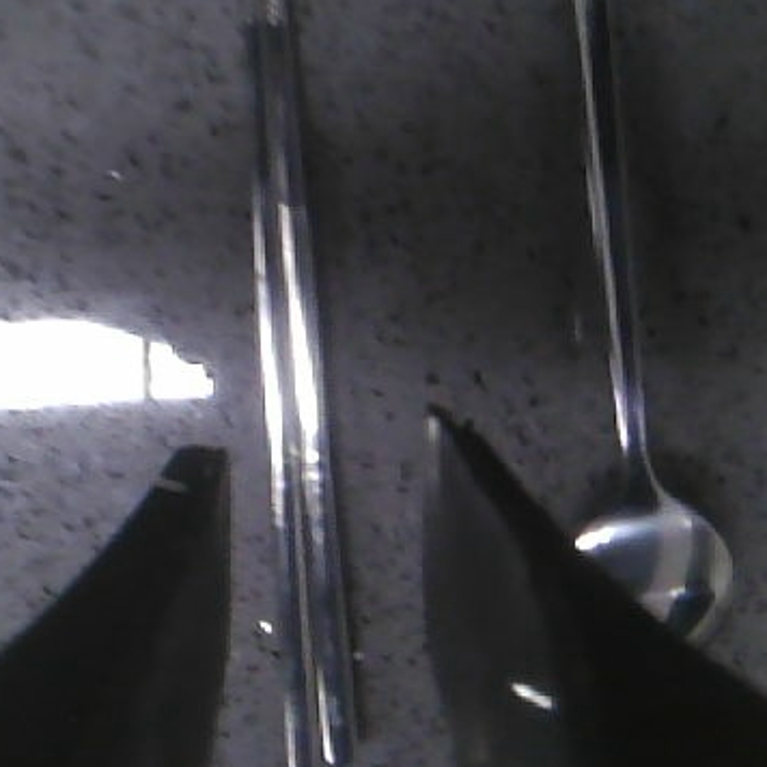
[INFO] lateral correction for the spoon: 0.06 m right.
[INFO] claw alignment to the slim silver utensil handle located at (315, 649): 0.00 m left and 0.08 m down.
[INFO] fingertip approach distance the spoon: 0.08 m.
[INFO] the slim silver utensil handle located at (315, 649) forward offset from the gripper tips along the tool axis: 0.07 m.
